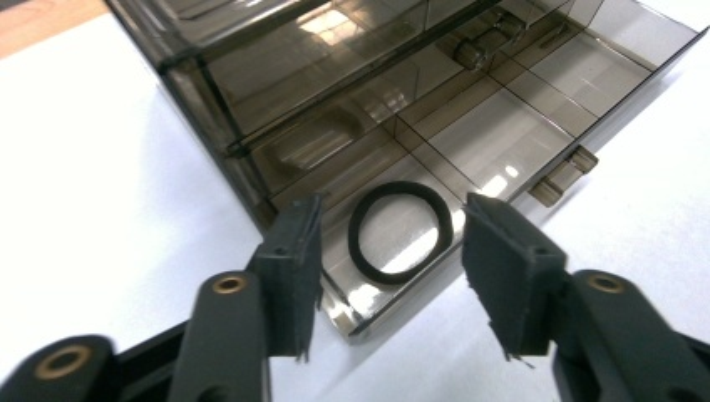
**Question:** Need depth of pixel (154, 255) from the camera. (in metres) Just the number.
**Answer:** 0.165

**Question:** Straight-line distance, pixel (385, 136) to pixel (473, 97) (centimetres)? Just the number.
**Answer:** 5.6

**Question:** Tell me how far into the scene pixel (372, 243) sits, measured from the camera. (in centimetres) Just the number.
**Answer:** 16.4

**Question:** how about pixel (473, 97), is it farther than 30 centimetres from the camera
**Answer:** no

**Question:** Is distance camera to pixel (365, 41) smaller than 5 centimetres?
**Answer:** no

